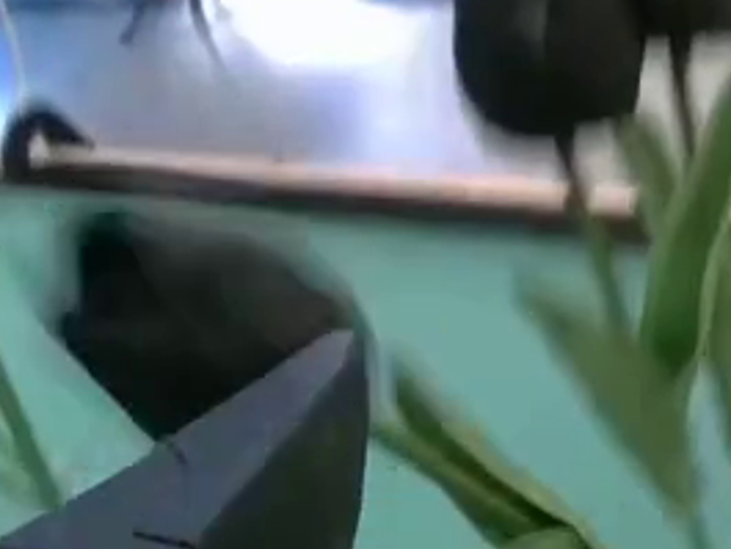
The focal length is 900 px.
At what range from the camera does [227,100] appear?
2.333 meters

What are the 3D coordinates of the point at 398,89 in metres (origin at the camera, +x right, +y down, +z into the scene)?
(0.082, -0.431, 2.082)

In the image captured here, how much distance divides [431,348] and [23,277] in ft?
1.131

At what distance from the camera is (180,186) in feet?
2.242

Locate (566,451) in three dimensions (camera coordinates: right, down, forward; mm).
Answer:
(100, 87, 439)

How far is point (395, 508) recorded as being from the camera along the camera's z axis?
460 mm

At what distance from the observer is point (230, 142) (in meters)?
2.213

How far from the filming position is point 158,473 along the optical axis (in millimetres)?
72

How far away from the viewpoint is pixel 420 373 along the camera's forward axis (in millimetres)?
503

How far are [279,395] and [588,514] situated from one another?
0.361 metres

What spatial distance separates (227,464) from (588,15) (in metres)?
0.115

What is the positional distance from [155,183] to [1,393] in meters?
0.351

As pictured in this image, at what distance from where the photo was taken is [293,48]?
93.07 inches

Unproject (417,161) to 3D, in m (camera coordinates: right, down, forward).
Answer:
(0.116, -0.241, 1.904)

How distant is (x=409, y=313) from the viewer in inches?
20.96

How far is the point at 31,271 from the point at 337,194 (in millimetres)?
249

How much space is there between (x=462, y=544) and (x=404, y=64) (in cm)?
181.7

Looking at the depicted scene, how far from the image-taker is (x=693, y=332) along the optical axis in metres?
0.205
